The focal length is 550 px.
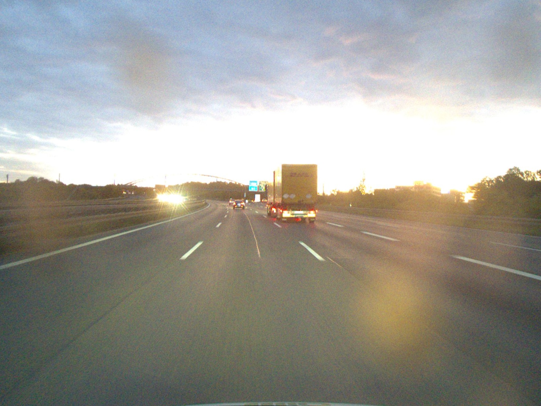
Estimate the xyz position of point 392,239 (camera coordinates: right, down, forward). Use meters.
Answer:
(4.69, 1.34, 21.20)

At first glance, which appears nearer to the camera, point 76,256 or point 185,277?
point 185,277

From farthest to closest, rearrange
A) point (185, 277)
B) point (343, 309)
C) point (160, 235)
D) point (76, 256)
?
point (160, 235) → point (76, 256) → point (185, 277) → point (343, 309)

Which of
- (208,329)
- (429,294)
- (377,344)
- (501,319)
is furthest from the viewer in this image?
(429,294)

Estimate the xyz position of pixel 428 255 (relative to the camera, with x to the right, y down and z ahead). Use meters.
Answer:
(4.39, 1.39, 15.26)

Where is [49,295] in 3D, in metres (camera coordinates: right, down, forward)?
(-3.61, 1.44, 8.85)

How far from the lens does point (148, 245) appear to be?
1868cm

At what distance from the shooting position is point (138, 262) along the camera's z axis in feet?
44.5

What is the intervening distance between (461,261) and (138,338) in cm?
1010

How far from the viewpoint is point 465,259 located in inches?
558

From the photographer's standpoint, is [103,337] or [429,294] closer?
[103,337]

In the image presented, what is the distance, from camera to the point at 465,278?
10.8m

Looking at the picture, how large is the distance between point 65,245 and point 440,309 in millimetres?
14122

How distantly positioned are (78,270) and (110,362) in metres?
7.41

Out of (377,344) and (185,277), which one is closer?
(377,344)

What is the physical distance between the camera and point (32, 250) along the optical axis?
16231 mm

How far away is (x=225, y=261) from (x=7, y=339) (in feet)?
26.4

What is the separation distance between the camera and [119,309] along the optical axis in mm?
7632

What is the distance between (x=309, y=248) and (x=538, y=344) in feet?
38.4

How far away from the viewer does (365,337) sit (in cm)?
616

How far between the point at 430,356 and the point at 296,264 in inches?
308

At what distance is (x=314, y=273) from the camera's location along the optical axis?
11.6m

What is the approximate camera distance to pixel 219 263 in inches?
531
